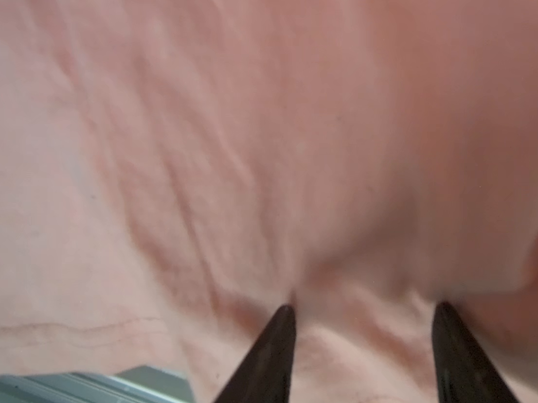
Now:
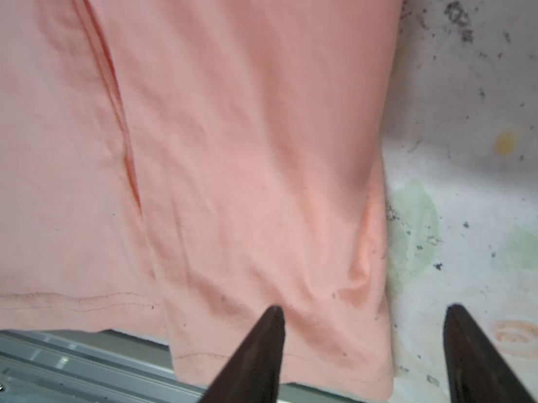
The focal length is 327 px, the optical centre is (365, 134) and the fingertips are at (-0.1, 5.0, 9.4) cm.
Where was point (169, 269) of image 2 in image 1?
[180, 289]
